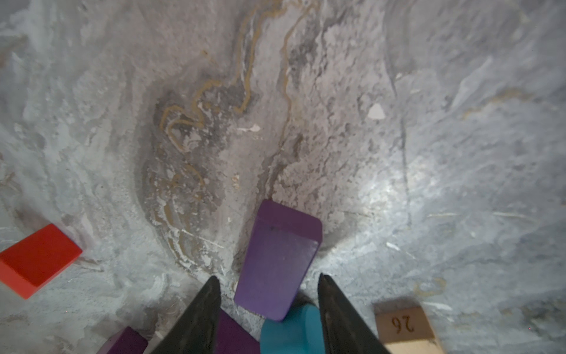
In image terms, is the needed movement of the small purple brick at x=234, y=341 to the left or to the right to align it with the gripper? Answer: right
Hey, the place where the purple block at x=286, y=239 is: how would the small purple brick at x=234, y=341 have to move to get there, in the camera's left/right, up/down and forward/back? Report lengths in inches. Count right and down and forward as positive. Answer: [1.2, -3.2, -2.1]
